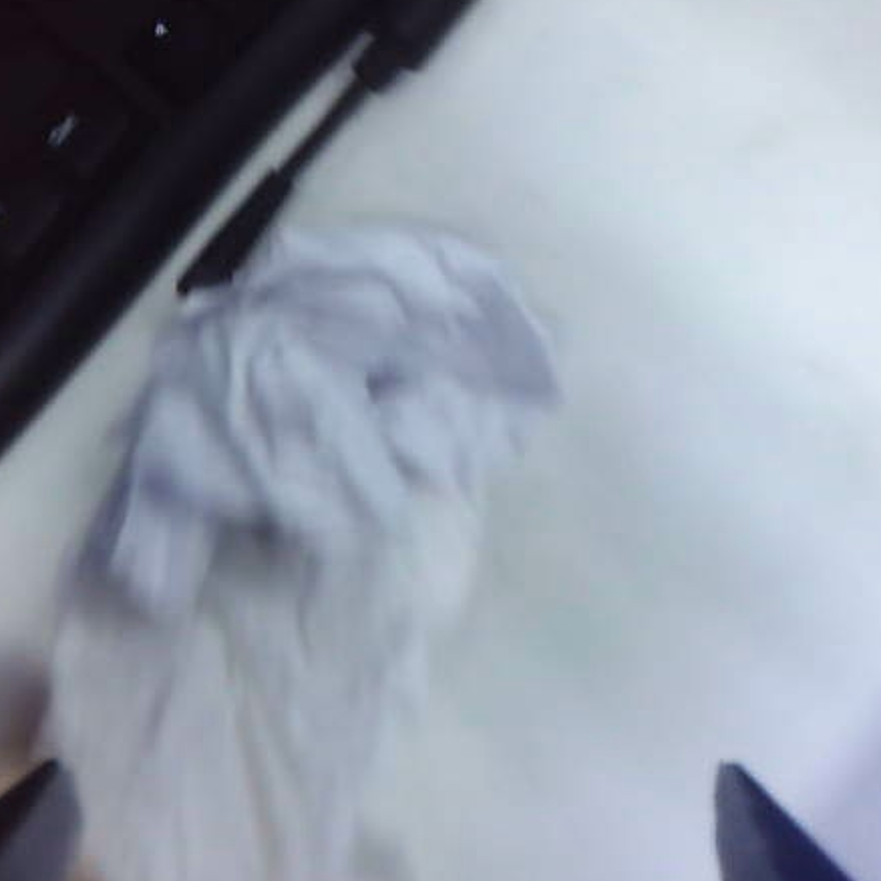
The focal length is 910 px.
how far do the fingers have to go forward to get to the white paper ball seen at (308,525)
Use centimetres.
9.8 cm
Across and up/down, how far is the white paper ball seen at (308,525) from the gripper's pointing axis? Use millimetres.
29 mm to the left, 41 mm down
